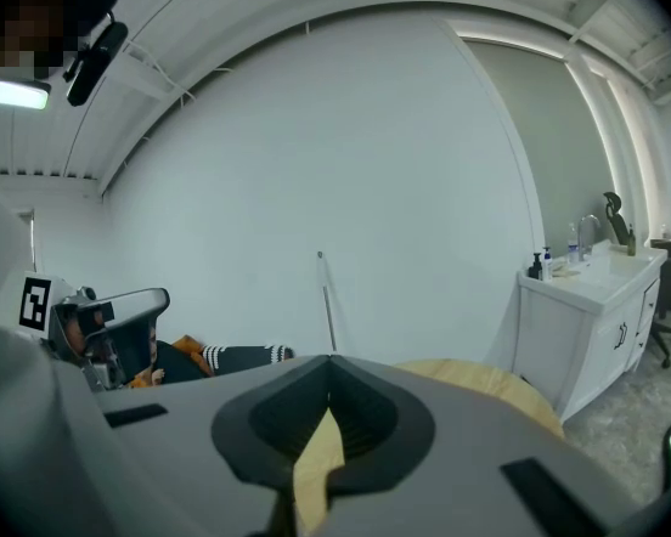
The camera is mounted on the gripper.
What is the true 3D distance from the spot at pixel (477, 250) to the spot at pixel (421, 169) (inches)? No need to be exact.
19 inches
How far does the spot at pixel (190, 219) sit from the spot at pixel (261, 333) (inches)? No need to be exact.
35 inches
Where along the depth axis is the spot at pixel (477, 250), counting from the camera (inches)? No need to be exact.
30 inches
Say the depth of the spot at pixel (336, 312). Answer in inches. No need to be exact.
37 inches
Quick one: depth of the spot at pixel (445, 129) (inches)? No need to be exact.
28 inches
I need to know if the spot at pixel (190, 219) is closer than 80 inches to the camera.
yes
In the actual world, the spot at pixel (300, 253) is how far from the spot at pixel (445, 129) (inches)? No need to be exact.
39 inches
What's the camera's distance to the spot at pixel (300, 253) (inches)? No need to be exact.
36 inches
